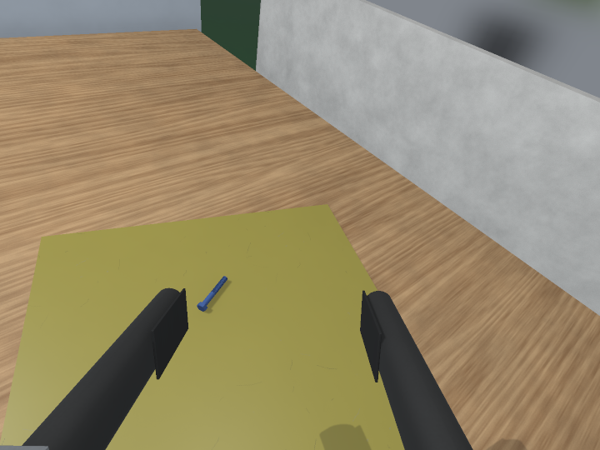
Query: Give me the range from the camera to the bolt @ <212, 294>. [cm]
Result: Estimated at 30.2 cm.
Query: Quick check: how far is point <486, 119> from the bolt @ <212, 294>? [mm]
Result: That's roughly 516 mm.
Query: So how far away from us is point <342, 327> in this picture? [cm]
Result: Estimated at 30.7 cm.
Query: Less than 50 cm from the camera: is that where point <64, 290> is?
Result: Yes.
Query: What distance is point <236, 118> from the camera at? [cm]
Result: Its depth is about 54.1 cm.
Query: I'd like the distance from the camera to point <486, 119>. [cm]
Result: That's 56.6 cm.
